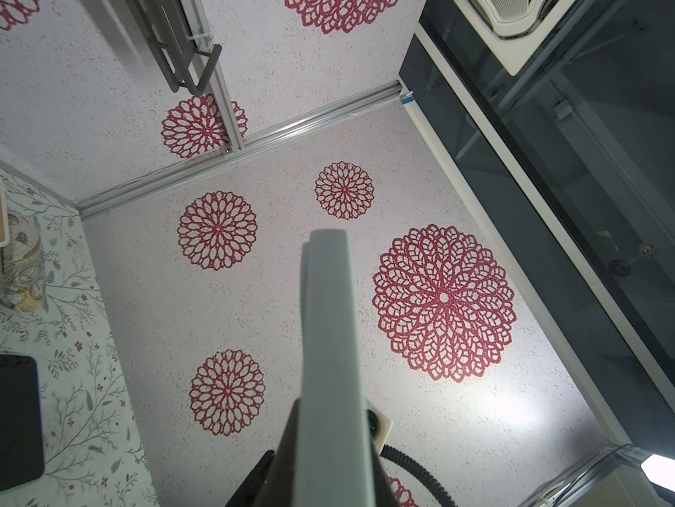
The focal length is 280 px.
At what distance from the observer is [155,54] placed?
399mm

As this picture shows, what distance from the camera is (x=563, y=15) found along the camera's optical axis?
138.3cm

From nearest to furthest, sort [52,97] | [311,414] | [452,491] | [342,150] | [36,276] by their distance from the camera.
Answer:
[311,414], [36,276], [52,97], [452,491], [342,150]

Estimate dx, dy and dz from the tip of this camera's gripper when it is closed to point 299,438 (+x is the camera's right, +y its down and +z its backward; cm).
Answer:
(-0.4, -1.8, 4.4)

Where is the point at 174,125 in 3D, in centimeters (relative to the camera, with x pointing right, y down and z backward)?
(-37.5, -27.5, -64.0)

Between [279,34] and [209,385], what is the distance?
2.389 feet

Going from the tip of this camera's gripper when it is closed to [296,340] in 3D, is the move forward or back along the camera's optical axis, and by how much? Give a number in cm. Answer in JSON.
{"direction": "forward", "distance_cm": 60.4}

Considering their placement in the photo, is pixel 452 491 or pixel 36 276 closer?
pixel 36 276

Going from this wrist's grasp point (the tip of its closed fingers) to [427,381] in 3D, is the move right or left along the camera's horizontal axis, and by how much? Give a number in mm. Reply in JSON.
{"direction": "right", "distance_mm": 227}

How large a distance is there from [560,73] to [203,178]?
223.2cm

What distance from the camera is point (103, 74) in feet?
1.588

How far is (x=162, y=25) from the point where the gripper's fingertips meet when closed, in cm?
50.3

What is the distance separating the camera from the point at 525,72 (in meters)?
1.707

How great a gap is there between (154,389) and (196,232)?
0.359 m

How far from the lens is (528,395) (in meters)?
0.745

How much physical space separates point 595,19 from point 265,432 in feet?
7.328

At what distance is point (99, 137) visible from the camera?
1.898 ft

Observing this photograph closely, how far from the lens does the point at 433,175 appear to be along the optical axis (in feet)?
2.810

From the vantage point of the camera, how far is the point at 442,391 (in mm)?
720

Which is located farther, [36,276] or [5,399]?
[36,276]

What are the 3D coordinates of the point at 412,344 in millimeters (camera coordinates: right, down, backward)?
(191, 220, -739)

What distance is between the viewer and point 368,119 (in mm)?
871

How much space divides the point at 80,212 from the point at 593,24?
2324 millimetres

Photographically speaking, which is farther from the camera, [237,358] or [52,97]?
[237,358]

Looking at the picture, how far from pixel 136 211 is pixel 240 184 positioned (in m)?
0.273

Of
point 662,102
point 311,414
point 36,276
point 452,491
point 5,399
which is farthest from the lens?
point 662,102

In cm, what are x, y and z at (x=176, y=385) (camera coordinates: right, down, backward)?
(-36.8, 28.4, -64.3)
